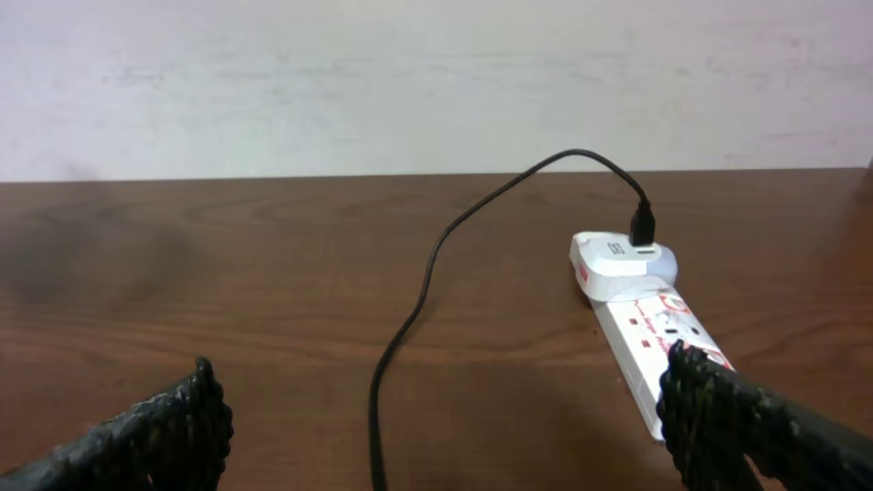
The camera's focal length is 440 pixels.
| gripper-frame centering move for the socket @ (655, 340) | Right 15.0 centimeters, down 11.3 centimeters |
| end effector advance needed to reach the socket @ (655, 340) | 17.4 centimeters |
